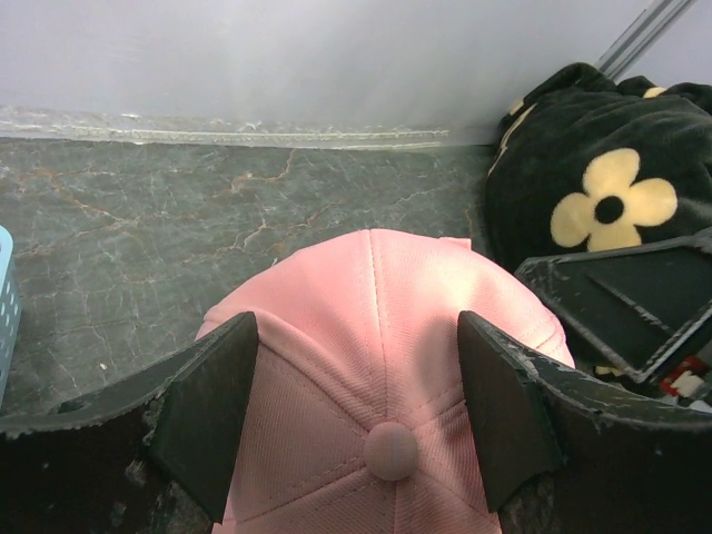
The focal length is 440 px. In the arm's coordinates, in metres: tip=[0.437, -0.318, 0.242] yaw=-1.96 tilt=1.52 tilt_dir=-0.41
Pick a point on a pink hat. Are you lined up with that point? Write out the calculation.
Pink hat: at (357, 444)
Spot straight below the gripper: (355, 322)
Error right in the image: about 0.003 m
Error up in the image: about -0.039 m
Image right, in the arm's axes = (cos(yaw), sin(yaw)) = (cos(-1.96), sin(-1.96)) = (-0.379, -0.925)
Image up, in the arm's axes = (-sin(yaw), cos(yaw)) = (0.925, -0.379)
Move = error right * image right + error up * image up = 0.003 * (-0.379, -0.925) + (-0.039) * (0.925, -0.379) = (-0.037, 0.012) m
Target = tip + move = (0.437, -0.318) + (-0.037, 0.012) = (0.400, -0.306) m
Distance to move = sqrt((-0.037)^2 + 0.012^2) = 0.039 m
Lined up (within 0.02 m)? 0.039 >= 0.02, so no
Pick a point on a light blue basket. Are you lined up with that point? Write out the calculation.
Light blue basket: at (11, 308)
Spot straight below the gripper: (355, 322)
Error right in the image: about -0.163 m
Error up in the image: about 0.070 m
Image right, in the arm's axes = (cos(yaw), sin(yaw)) = (cos(-1.96), sin(-1.96)) = (-0.379, -0.925)
Image up, in the arm's axes = (-sin(yaw), cos(yaw)) = (0.925, -0.379)
Move = error right * image right + error up * image up = -0.163 * (-0.379, -0.925) + 0.070 * (0.925, -0.379) = (0.127, 0.124) m
Target = tip + move = (0.437, -0.318) + (0.127, 0.124) = (0.564, -0.194) m
Distance to move = sqrt(0.127^2 + 0.124^2) = 0.177 m
Lined up (within 0.02 m)? 0.177 >= 0.02, so no
